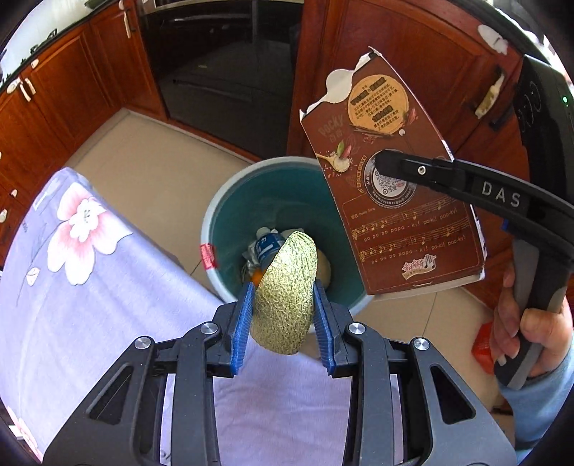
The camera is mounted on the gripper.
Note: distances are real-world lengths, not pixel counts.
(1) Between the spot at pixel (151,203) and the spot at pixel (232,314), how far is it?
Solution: ~833 millimeters
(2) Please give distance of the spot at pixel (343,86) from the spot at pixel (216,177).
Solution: ~734 millimeters
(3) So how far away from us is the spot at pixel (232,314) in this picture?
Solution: ~90 millimeters
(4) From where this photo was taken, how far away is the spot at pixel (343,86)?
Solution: ~145 millimeters
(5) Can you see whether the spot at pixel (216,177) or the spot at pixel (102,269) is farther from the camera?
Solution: The spot at pixel (216,177)
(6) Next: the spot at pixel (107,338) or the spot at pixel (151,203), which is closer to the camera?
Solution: The spot at pixel (107,338)
